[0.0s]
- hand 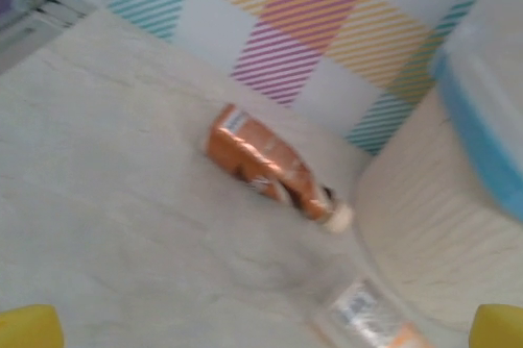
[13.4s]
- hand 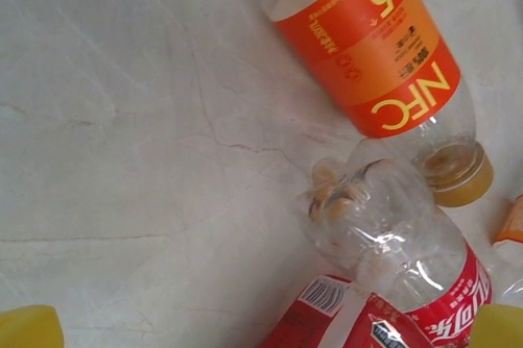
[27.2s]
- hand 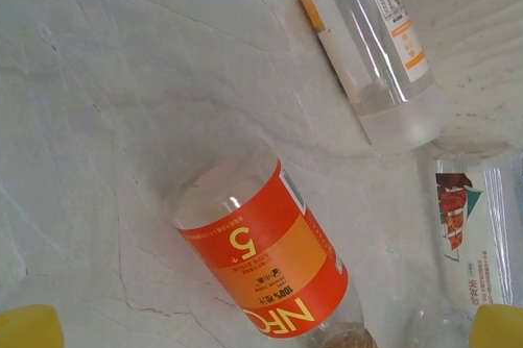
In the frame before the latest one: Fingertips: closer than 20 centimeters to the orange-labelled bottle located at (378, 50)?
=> Yes.
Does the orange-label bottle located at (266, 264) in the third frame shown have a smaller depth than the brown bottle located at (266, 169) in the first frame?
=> Yes.
